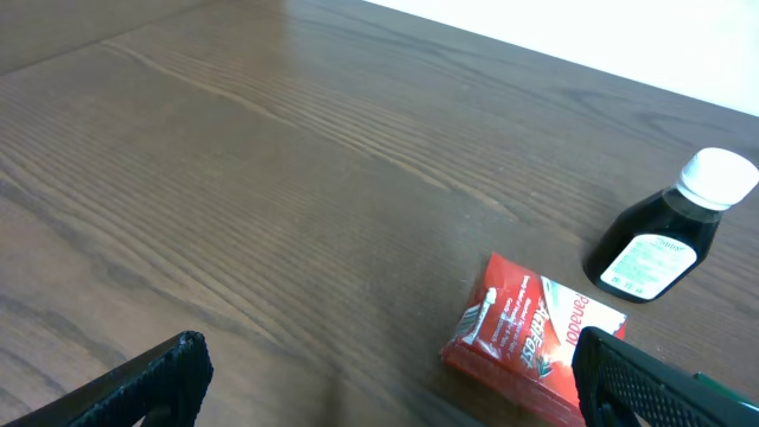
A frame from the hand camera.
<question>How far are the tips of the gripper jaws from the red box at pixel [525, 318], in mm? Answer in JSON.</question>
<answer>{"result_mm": 147}</answer>
